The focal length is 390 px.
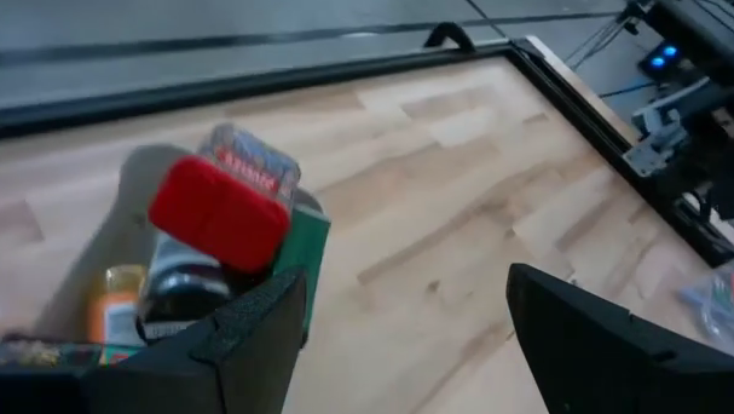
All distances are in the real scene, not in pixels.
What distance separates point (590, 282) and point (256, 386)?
51.4cm

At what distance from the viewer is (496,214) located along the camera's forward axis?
48.6 centimetres

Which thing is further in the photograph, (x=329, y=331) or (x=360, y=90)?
(x=360, y=90)

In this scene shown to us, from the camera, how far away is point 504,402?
1.119 ft

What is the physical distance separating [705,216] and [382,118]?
0.60 meters

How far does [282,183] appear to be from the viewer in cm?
24.2

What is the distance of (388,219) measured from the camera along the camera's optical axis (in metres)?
0.41

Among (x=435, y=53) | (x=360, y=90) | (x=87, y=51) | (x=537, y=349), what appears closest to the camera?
(x=537, y=349)

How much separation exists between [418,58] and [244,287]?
492 mm

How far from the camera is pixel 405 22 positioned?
2736 millimetres

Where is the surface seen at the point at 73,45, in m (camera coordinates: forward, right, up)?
(1.600, -1.192, 0.655)

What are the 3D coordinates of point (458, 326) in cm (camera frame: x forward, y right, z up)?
(36.9, 8.7, -11.3)

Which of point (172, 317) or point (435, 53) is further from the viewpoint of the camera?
point (435, 53)

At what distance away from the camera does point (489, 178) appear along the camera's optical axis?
1.711ft

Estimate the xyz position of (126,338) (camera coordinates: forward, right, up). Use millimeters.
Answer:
(201, -124, -68)

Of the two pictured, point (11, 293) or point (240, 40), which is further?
point (240, 40)

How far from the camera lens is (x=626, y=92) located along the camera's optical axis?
3.14m

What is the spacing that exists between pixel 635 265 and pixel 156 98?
629mm

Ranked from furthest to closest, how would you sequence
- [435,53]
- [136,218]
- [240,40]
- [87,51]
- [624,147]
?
[240,40] > [87,51] > [624,147] > [435,53] > [136,218]

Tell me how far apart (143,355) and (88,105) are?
357mm

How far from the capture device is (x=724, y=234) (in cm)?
66.4

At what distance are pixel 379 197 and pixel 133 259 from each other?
234mm

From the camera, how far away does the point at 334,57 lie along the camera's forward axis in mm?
506
